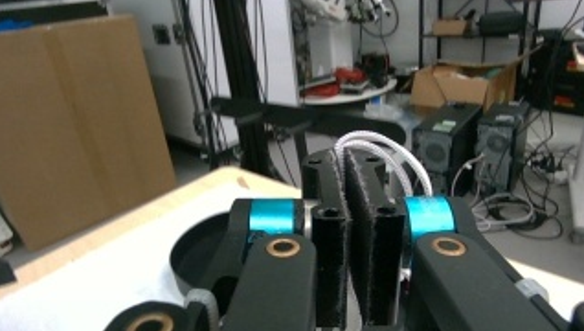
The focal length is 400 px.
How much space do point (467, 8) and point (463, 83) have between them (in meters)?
1.03

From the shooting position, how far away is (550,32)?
2258 mm

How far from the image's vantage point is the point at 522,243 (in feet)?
4.62

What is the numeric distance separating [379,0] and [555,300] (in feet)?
8.95

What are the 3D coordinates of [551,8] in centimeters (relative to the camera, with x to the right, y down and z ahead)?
(159.1, -96.1, 240.5)

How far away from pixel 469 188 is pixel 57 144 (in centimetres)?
176.4

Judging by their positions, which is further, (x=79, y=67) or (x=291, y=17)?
(x=291, y=17)

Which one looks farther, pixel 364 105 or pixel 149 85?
pixel 364 105

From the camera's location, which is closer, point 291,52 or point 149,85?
point 149,85

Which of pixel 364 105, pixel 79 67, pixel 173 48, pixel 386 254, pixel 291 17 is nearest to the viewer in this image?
pixel 386 254

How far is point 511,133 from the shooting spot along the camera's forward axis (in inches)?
59.28

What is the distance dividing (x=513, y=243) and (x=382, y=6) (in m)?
1.95

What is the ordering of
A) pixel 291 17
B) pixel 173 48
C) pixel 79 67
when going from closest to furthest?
pixel 79 67 → pixel 173 48 → pixel 291 17

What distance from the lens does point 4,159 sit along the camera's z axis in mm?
1594

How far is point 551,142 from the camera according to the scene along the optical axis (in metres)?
2.08

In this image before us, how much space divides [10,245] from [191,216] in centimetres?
162.3

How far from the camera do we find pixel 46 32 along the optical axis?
1584mm

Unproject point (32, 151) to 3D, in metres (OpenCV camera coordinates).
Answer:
(-1.071, -0.056, 1.651)

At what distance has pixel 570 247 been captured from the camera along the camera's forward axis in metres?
1.36

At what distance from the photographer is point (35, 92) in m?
1.61

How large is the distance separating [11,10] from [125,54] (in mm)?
454

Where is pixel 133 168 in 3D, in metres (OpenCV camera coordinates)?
(-0.781, 0.014, 1.972)

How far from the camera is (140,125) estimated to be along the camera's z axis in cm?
195.2
